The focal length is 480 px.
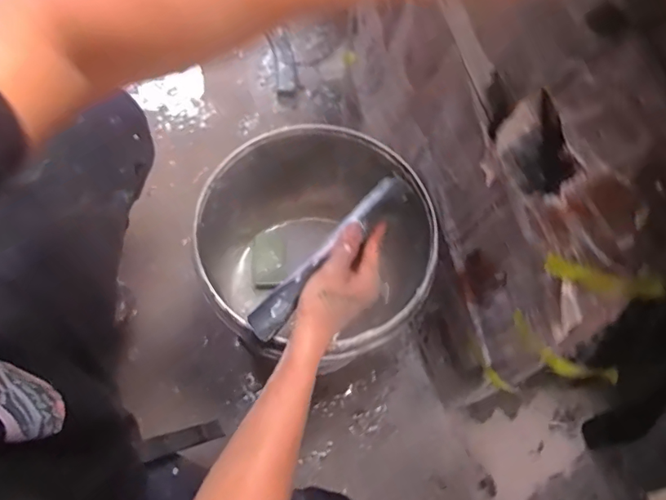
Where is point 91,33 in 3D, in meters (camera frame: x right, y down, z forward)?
(-0.143, -0.128, 0.282)

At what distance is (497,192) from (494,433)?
522 millimetres

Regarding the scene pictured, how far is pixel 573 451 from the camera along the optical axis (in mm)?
836

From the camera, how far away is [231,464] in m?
0.463

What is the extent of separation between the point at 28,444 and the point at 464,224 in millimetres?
487

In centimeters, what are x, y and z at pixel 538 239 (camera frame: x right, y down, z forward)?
(19.5, -1.0, 45.3)

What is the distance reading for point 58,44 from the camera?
0.277 meters

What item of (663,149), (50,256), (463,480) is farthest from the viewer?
(463,480)

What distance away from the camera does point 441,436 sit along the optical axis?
2.711 feet

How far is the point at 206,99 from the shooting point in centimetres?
108.1

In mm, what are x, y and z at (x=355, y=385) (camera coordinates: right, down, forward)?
(41, 245, 863)

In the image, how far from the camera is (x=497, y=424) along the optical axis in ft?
2.790

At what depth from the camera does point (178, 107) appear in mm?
1077

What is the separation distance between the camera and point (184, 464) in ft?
1.839

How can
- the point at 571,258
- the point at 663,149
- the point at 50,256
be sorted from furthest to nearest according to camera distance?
the point at 50,256, the point at 571,258, the point at 663,149

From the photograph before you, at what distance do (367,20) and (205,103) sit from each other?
0.489m

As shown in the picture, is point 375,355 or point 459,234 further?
point 375,355

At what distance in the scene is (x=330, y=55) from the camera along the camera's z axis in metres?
1.124

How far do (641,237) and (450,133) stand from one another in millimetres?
260

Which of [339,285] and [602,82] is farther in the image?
[339,285]

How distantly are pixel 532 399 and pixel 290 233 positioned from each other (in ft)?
1.705

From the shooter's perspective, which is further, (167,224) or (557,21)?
(167,224)

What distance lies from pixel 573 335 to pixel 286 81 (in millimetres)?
857
